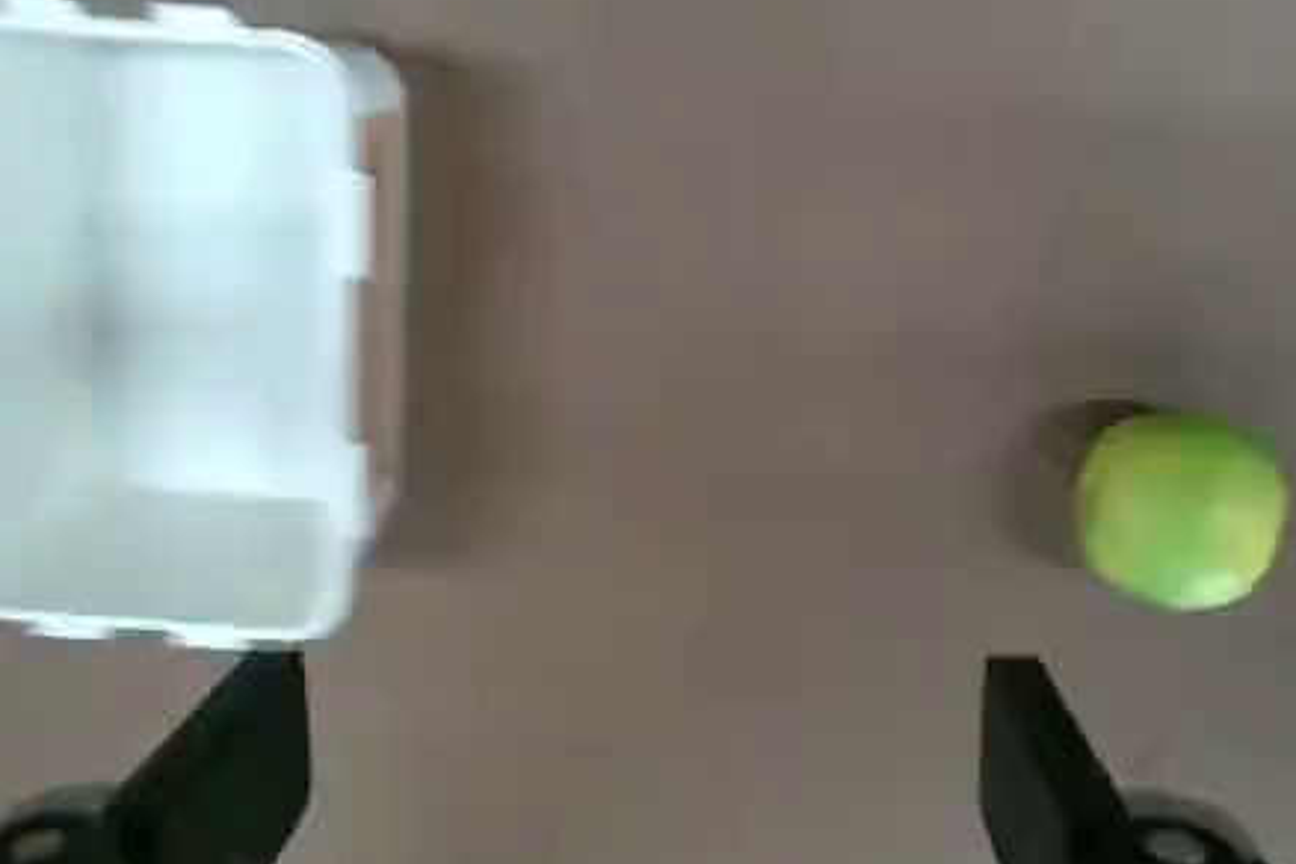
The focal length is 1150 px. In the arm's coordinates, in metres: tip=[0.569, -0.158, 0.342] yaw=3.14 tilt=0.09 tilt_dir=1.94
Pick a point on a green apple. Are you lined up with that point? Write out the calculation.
Green apple: pixel (1182, 510)
Spot straight below the gripper: (679, 249)
Offset right in the picture ≈ 0.198 m
Offset up in the picture ≈ -0.097 m
Picture right, in the arm's axes = (cos(yaw), sin(yaw)) = (cos(3.14), sin(3.14)) = (-1.000, 0.002)
Picture up, in the arm's axes = (-sin(yaw), cos(yaw)) = (-0.002, -1.000)
Move = offset right · picture right + offset up · picture up = 0.198 · (-1.000, 0.002) + (-0.097) · (-0.002, -1.000) = (-0.198, 0.097) m
Goal = tip + move = (0.569, -0.158) + (-0.198, 0.097) = (0.371, -0.061) m
Length of the move = √((-0.198)² + 0.097²) = 0.220 m
Lined up (within 0.02 m)? 0.220 ≥ 0.02, so no
